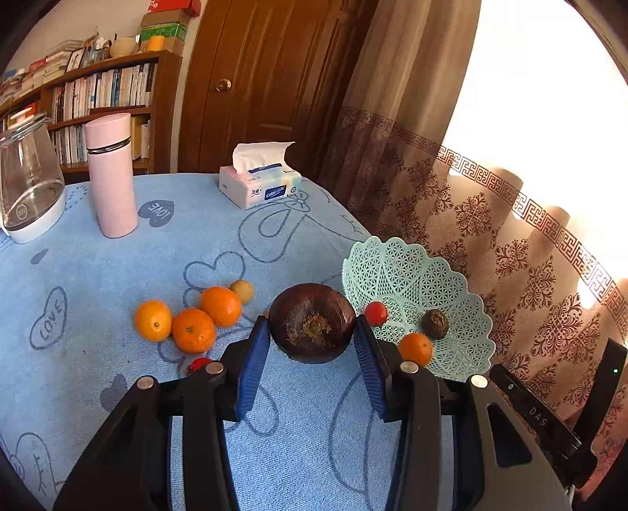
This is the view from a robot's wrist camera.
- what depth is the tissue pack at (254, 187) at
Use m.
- 0.364 metres
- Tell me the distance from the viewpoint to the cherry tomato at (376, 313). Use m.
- 0.252 metres
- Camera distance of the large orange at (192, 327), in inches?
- 6.9 inches
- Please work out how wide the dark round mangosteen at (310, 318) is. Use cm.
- 4.1 centimetres
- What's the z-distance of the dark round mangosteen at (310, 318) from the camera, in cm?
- 10.9 centimetres
